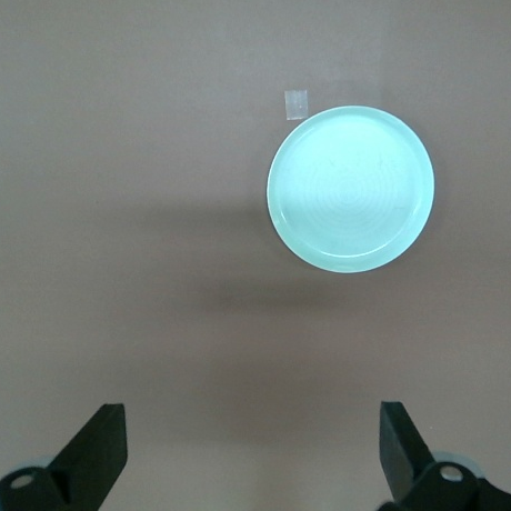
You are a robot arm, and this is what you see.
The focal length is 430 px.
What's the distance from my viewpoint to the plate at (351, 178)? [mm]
Around 483 millimeters

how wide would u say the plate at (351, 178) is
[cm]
Around 18.7 centimeters

